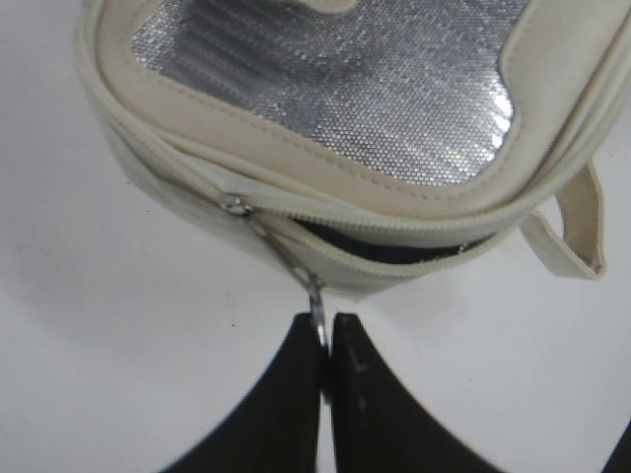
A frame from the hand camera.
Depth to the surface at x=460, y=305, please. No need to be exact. 0.25 m
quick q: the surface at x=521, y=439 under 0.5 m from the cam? yes
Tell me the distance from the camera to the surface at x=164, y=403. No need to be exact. 0.25 m
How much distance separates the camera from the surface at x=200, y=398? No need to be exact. 0.25 m
